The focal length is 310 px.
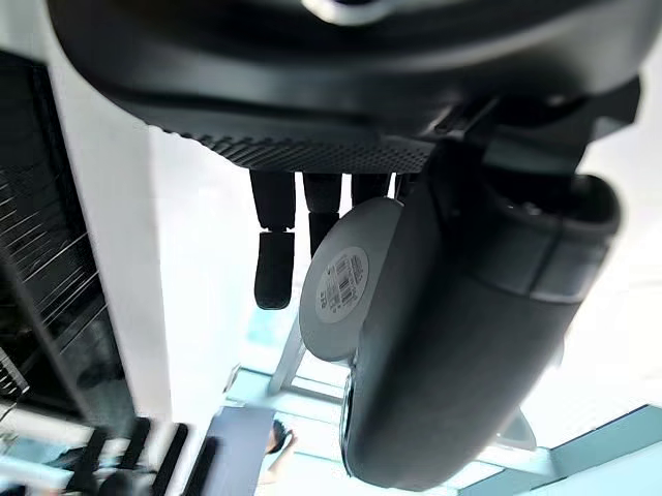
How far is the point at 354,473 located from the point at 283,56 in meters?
0.10

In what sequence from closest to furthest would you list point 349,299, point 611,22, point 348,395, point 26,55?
point 611,22 < point 348,395 < point 349,299 < point 26,55

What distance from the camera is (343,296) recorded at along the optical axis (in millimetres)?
111

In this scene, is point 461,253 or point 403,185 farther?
point 403,185

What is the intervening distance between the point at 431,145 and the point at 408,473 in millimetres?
81

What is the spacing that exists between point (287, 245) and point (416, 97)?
11.5 cm

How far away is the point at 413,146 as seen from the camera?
7.5cm

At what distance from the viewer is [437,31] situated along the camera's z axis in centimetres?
3.8

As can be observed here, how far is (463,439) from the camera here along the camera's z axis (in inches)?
2.54

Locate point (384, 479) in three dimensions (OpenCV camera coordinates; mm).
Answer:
(10, 56, 80)

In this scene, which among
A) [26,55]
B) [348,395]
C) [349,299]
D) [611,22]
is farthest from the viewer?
[26,55]

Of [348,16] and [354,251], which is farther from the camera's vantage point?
[354,251]

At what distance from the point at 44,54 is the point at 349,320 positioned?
0.20 m

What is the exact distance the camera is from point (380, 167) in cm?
9.6

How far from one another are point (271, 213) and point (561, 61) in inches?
4.66

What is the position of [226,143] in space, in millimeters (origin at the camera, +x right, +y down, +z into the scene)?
(-29, -29, 74)

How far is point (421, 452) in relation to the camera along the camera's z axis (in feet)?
0.23

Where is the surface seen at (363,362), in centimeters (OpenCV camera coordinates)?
(0.4, 2.3, 7.1)

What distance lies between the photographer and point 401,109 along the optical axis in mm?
47

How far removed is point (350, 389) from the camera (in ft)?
0.27

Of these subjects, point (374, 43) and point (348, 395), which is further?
point (348, 395)

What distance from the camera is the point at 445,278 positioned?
0.157 ft
